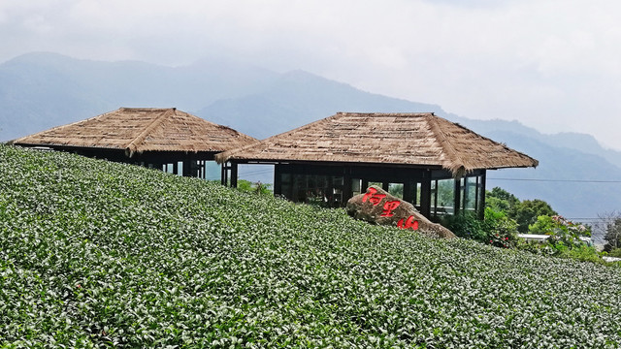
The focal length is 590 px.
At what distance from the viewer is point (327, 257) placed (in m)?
9.70

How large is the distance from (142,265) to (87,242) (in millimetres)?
1137

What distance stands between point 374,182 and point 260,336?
12787 millimetres

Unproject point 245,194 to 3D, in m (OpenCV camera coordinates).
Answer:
(-1.82, 0.55, 16.34)

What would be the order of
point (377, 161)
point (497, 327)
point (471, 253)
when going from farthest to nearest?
point (377, 161) → point (471, 253) → point (497, 327)

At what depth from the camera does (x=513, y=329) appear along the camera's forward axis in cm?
753

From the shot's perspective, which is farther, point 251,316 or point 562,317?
point 562,317

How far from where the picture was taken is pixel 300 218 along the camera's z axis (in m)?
13.4

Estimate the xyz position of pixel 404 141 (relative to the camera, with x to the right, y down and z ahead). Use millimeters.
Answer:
(2920, -1044, 18359)

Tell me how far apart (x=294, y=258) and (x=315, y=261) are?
399 mm

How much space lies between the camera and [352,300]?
7832mm

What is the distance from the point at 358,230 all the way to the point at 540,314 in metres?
5.34

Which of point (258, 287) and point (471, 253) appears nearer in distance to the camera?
point (258, 287)

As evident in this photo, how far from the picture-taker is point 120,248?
8.69 metres

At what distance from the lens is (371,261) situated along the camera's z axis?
32.1ft

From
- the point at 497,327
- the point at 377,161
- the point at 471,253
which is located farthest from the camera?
the point at 377,161

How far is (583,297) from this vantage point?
1002 centimetres

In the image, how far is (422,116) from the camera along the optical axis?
20188 millimetres

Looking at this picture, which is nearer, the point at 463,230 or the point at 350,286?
the point at 350,286

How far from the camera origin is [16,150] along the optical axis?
1462cm

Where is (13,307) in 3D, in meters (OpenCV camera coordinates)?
(-3.06, 1.37, 6.06)

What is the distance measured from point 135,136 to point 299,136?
19.6 feet

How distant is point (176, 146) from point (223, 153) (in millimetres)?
2342
